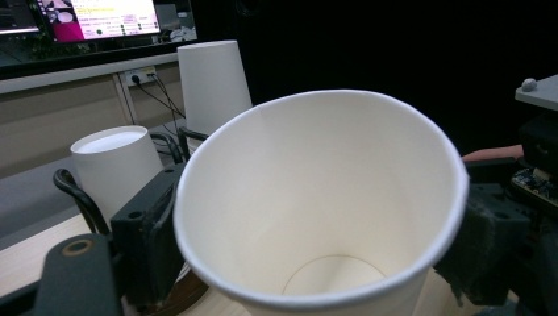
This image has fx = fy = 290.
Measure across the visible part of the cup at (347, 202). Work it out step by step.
True size ≈ 6.6 cm
Edges: (175, 202), (466, 202)
Apparent size = 466 − 175 = 291 px
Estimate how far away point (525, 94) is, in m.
0.15
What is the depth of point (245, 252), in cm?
9.8
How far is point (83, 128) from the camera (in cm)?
138.3
